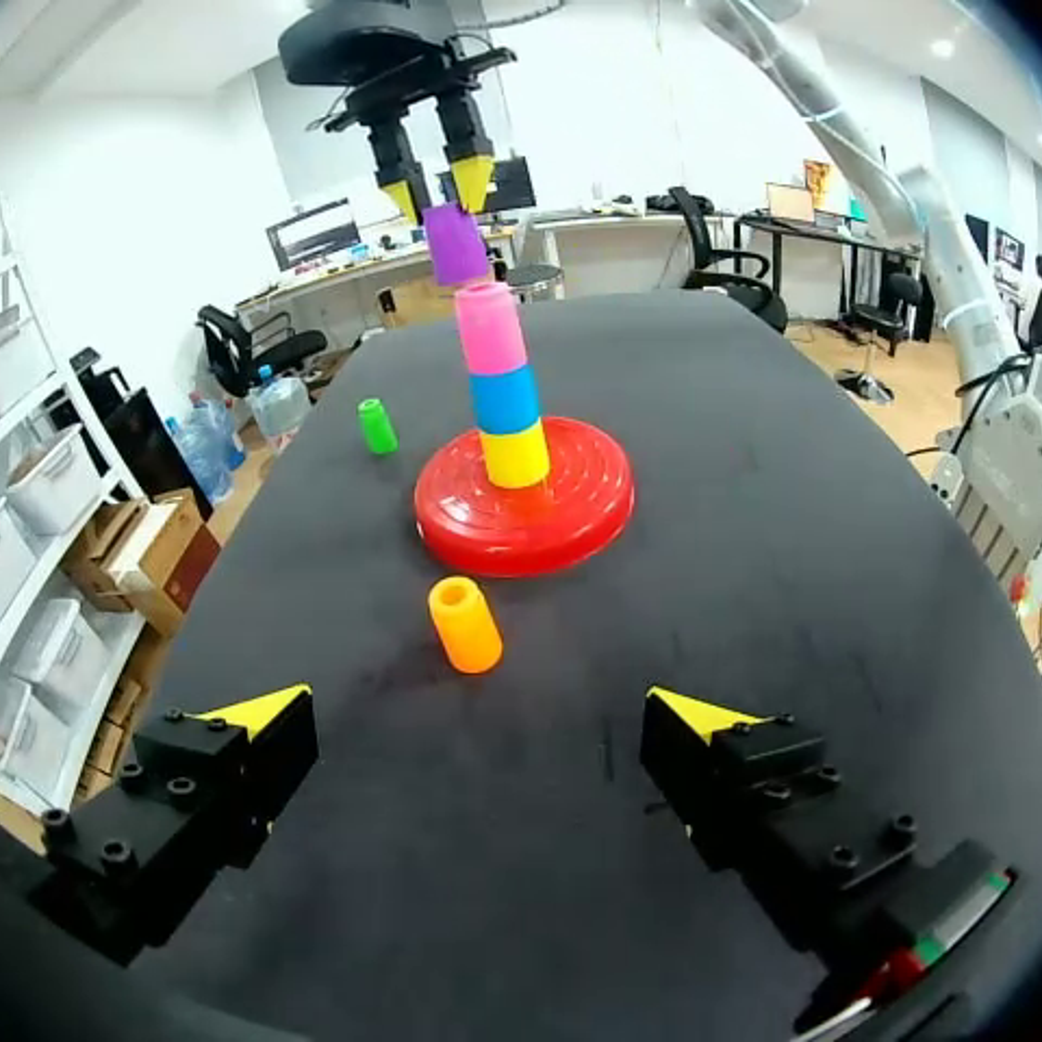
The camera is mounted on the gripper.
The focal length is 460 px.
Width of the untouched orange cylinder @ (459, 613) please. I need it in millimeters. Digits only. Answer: 30
